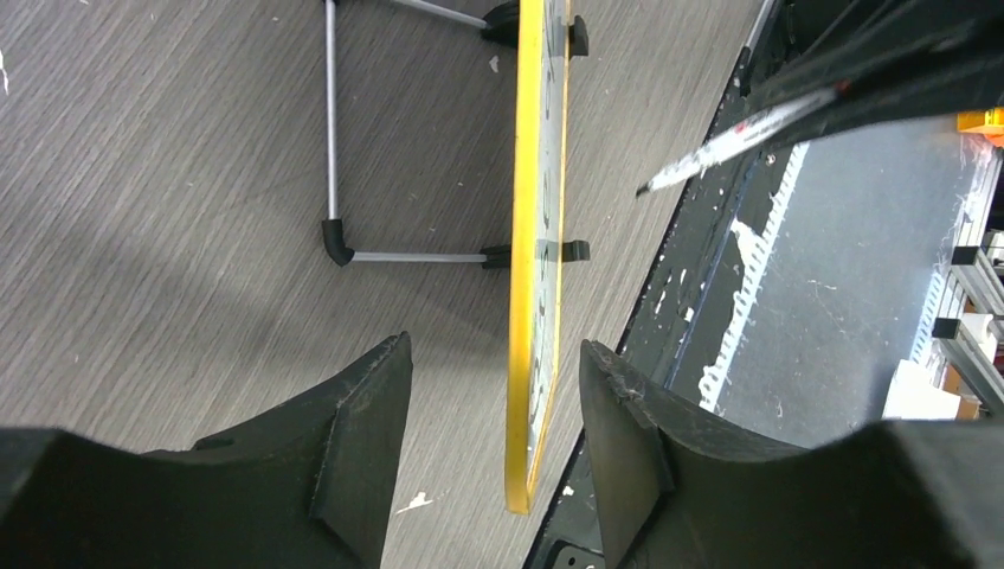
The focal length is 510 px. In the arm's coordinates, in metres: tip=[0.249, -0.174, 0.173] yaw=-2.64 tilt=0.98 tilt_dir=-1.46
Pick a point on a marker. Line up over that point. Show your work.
Marker: at (751, 133)
Spot straight below the gripper: (493, 349)
Gap right in the picture ~ 0.114 m
Gap up in the picture ~ 0.080 m
Picture right, in the arm's axes = (cos(yaw), sin(yaw)) = (cos(-2.64), sin(-2.64)) = (-0.877, -0.481)
Picture up, in the arm's axes = (-sin(yaw), cos(yaw)) = (0.481, -0.877)
Move = gap right * picture right + gap up * picture up = 0.114 * (-0.877, -0.481) + 0.080 * (0.481, -0.877) = (-0.061, -0.125) m
Goal = tip + move = (0.249, -0.174) + (-0.061, -0.125) = (0.188, -0.299) m
Length of the move = sqrt((-0.061)**2 + (-0.125)**2) = 0.139 m
Lined up before moving (within 0.02 m)? 0.139 >= 0.02, so no
